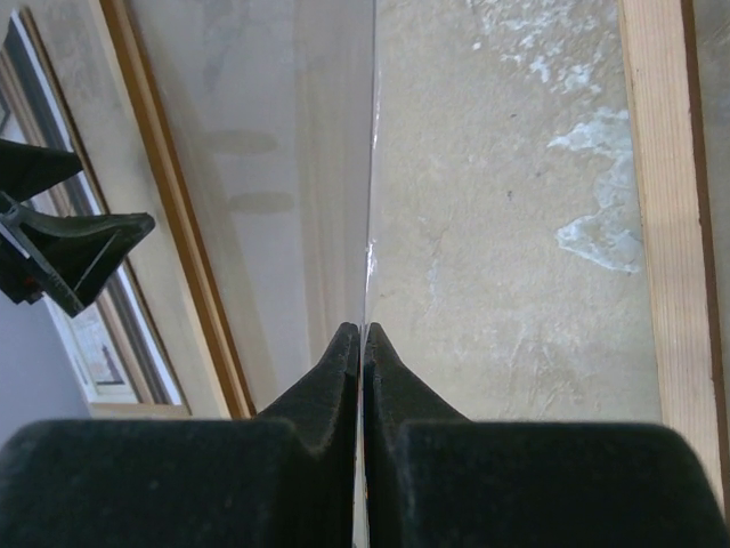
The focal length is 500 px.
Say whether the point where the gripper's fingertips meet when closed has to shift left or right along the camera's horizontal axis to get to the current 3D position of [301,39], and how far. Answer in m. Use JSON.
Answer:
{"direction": "left", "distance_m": 0.031}

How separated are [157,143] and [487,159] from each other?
0.267 metres

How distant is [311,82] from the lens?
0.841ft

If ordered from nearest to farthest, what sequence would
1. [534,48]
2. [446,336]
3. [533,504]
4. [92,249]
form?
[533,504] → [534,48] → [446,336] → [92,249]

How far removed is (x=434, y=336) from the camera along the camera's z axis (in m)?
0.255

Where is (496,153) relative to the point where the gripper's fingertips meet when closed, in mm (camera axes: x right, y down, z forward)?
(55, -67, 55)

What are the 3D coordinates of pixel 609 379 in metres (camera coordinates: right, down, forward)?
(0.101, 0.043, 0.201)

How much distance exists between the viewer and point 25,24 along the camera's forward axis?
449 mm

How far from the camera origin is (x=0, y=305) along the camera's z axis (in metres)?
0.686

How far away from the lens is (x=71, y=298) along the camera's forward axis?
1.013ft

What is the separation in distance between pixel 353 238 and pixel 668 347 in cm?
15.8

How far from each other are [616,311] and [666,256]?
1.33 inches

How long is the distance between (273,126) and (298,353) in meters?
0.149

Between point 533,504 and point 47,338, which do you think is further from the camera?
point 47,338

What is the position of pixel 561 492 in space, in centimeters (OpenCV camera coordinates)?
(1.2, 1.4, 3.1)

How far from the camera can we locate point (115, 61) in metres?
0.359

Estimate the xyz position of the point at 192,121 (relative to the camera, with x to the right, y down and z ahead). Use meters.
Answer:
(-0.117, -0.102, 0.335)

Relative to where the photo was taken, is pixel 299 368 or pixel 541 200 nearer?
pixel 541 200

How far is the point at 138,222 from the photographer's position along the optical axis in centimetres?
34.1

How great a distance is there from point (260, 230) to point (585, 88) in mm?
211

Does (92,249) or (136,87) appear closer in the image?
(92,249)

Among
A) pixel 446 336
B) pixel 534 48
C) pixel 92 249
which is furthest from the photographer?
pixel 92 249

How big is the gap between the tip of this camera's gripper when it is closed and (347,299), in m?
0.141

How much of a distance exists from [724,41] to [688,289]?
0.076 m

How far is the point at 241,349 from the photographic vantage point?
1.264 feet

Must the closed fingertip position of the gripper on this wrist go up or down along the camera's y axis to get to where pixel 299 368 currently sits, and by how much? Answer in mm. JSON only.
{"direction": "down", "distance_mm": 47}

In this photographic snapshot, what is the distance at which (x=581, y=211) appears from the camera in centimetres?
18.9
